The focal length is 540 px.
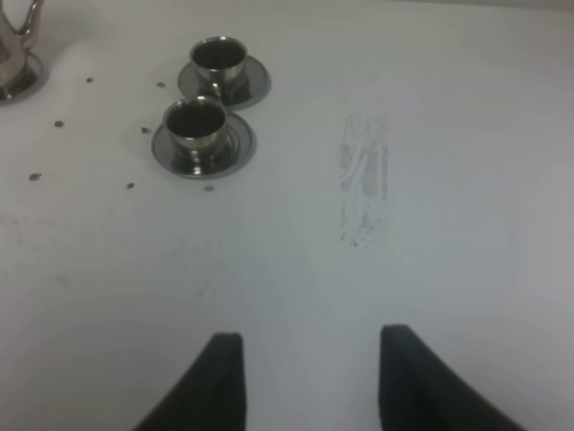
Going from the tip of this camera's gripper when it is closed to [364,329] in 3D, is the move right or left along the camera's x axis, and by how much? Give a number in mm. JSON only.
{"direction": "right", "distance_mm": 53}

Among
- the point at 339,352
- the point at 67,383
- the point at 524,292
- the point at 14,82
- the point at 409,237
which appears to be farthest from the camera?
the point at 14,82

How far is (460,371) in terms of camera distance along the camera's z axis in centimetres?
38.5

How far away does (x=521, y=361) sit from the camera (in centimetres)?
10.1

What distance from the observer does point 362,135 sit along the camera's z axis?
539mm

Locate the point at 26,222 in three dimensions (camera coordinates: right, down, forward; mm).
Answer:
(-224, 5, 471)

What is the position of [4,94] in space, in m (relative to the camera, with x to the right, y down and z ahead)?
(-0.293, -0.126, 0.569)

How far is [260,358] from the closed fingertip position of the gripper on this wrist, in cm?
28.1

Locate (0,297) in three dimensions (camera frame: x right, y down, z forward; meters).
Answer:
(-0.222, 0.062, 0.424)

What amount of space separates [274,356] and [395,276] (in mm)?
116

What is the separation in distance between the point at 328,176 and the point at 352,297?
130mm

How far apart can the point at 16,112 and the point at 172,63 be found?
17.0 centimetres

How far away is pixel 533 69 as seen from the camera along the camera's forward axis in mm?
603

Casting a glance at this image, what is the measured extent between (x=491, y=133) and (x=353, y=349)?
10.78 inches

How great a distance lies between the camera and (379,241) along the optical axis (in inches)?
17.94

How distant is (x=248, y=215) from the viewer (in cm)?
47.4

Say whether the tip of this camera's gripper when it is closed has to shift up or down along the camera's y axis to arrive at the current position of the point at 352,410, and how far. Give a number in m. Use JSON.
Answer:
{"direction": "down", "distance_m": 0.100}

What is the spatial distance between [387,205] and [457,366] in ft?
0.500

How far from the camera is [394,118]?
55.4cm

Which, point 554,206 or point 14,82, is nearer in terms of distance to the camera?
point 554,206

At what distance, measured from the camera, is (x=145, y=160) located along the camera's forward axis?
0.519m

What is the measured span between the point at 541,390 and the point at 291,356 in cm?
30.8

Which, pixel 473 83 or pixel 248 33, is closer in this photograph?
pixel 473 83

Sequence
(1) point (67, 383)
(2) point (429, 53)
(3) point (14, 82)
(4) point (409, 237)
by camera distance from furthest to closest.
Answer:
(2) point (429, 53) → (3) point (14, 82) → (4) point (409, 237) → (1) point (67, 383)

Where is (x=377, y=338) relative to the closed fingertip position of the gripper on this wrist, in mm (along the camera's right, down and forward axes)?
(62, 59, 280)

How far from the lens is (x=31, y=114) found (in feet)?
1.840

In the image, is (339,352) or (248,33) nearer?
(339,352)
